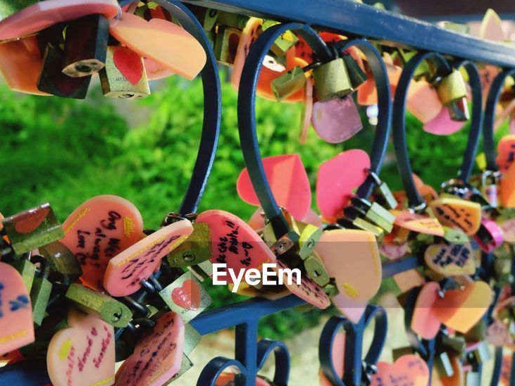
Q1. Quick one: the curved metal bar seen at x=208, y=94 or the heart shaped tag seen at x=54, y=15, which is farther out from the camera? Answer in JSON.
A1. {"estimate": "curved metal bar"}

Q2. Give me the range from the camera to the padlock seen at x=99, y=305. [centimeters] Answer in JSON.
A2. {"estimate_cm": 56.0}

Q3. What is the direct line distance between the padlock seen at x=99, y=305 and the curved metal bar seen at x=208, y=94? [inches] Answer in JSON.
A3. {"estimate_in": 6.6}

